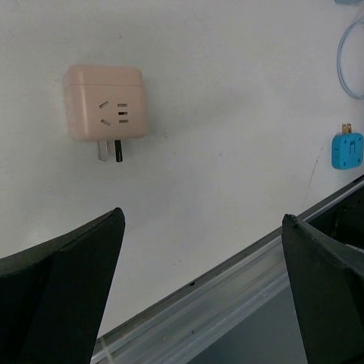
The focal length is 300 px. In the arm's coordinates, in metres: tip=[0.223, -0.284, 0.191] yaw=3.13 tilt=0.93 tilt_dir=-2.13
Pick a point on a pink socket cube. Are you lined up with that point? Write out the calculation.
Pink socket cube: pixel (107, 102)
Spot straight below the gripper: (107, 182)
Error right in the image ≈ -0.014 m
Error up in the image ≈ 0.070 m
Image right, in the arm's axes = (cos(yaw), sin(yaw)) = (cos(3.13), sin(3.13)) = (-1.000, 0.012)
Image up, in the arm's axes = (-sin(yaw), cos(yaw)) = (-0.012, -1.000)
Move = error right × image right + error up × image up = -0.014 × (-1.000, 0.012) + 0.070 × (-0.012, -1.000) = (0.013, -0.070) m
New position = tip + move = (0.223, -0.284) + (0.013, -0.070) = (0.236, -0.354) m
Length of the move = √(0.013² + (-0.070)²) = 0.071 m
Lined up (within 0.02 m)? 0.071 ≥ 0.02, so no
